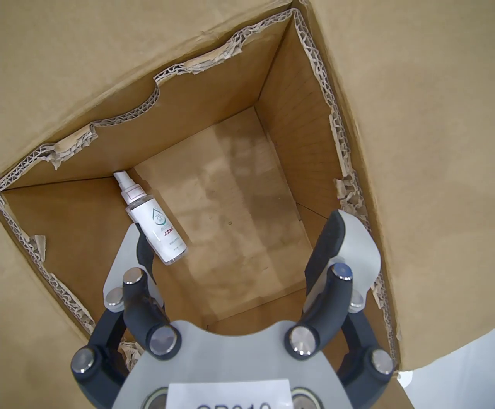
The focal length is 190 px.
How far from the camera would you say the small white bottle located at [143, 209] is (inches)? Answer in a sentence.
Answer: The z-distance from the camera to the small white bottle located at [143, 209] is 8.9in.
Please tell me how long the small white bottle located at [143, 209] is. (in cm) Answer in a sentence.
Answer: Physically, the small white bottle located at [143, 209] is about 13.3cm in length.
